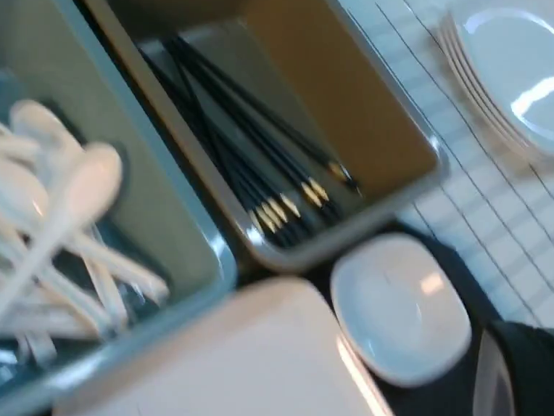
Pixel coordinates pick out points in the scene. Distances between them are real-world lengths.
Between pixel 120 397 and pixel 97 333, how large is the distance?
0.169 feet

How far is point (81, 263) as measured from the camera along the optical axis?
467 millimetres

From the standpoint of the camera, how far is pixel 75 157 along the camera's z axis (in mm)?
466

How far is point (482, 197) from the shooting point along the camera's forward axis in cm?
69.4

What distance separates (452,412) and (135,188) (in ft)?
1.085

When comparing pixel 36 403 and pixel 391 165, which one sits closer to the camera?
pixel 36 403

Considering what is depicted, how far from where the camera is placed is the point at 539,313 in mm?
655

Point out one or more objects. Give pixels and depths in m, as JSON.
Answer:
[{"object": "dish", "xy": [401, 310], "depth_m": 0.596}]

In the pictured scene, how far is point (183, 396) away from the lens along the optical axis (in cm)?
47.7

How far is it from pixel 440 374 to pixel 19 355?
34.8 centimetres

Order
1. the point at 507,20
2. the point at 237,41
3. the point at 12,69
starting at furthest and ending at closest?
the point at 507,20, the point at 237,41, the point at 12,69

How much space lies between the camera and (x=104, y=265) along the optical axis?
0.465 meters

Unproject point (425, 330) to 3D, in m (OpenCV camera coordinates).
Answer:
(0.135, 0.111, 0.595)

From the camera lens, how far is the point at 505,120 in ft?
2.376

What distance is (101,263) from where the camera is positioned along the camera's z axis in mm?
465

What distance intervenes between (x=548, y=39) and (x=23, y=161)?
2.125ft

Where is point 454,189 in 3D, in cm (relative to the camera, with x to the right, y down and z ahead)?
(18.5, -2.0, 68.2)

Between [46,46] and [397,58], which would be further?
[397,58]
